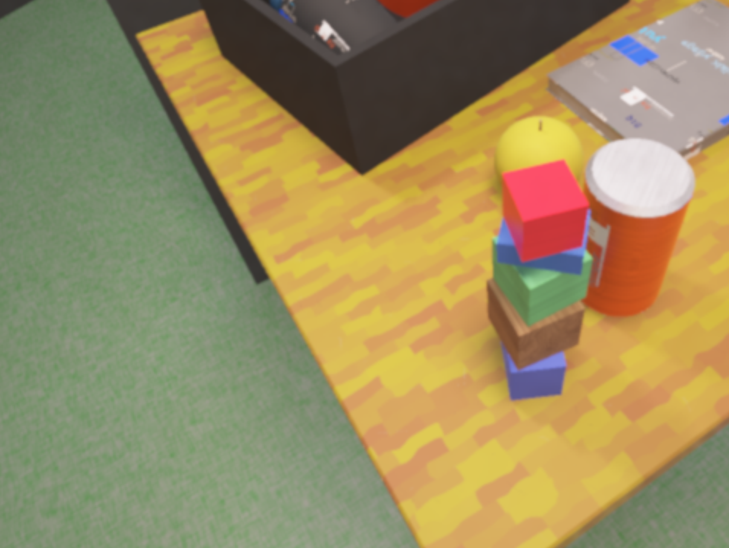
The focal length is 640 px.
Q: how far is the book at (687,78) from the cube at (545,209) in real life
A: 0.372 m
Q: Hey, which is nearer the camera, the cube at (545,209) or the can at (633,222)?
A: the cube
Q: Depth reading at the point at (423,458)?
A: 0.424 m
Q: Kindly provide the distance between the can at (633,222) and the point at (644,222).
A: 0.006 m
